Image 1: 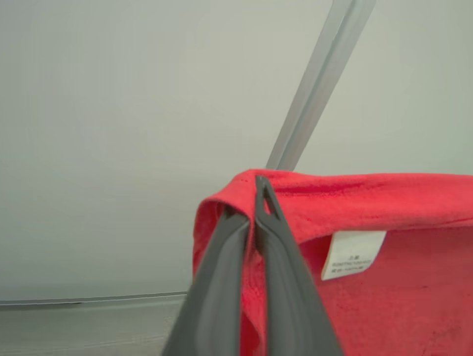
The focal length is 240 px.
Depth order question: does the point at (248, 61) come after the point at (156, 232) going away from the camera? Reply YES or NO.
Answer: NO
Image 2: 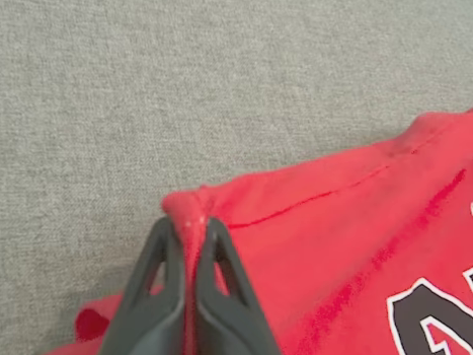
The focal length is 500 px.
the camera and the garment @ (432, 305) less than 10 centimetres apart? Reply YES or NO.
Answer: NO
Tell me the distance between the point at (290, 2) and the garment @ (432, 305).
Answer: ~16.7 centimetres
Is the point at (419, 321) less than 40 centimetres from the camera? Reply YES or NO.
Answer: YES
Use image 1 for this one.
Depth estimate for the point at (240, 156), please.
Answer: 49.7 centimetres from the camera.
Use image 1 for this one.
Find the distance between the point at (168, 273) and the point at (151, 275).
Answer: Around 4.1 centimetres, point to point.
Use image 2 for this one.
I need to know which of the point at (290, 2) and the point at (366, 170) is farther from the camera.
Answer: My answer is the point at (290, 2).
